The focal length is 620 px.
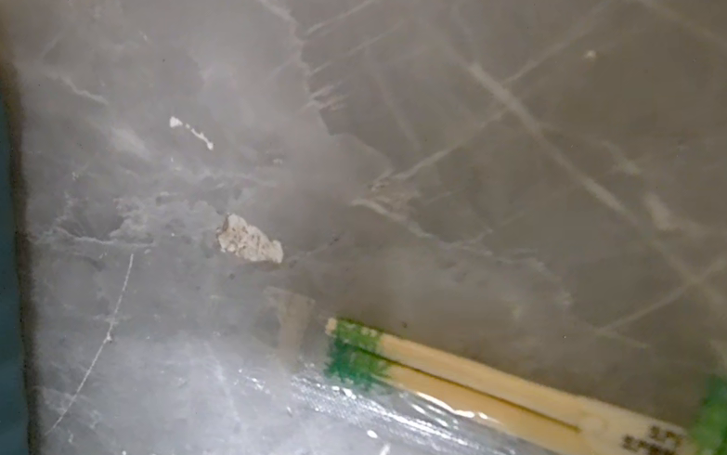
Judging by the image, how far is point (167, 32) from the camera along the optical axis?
0.135 m

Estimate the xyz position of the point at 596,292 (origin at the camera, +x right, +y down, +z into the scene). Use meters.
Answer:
(0.037, 0.011, 0.121)

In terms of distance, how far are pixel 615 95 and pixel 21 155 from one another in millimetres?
126

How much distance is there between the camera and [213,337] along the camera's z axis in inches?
5.40

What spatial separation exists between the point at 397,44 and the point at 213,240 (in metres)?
0.052

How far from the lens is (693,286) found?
119mm

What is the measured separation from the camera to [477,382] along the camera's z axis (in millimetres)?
125

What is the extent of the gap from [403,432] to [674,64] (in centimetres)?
7.3

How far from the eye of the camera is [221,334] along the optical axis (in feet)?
0.449

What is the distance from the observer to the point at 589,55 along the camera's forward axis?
0.393 ft

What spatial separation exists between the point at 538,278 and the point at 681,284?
0.020 metres

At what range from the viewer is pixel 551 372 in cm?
12.4

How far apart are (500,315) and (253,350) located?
0.049 meters

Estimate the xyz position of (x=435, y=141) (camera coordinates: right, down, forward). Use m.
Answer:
(0.011, -0.014, 0.125)

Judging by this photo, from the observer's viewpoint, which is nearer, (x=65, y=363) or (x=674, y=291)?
(x=674, y=291)

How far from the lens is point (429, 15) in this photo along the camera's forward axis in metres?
0.124

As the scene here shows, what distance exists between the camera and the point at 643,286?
12.0 centimetres

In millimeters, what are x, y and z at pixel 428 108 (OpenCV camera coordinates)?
(10, -20, 125)

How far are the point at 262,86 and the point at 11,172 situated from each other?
0.071 m
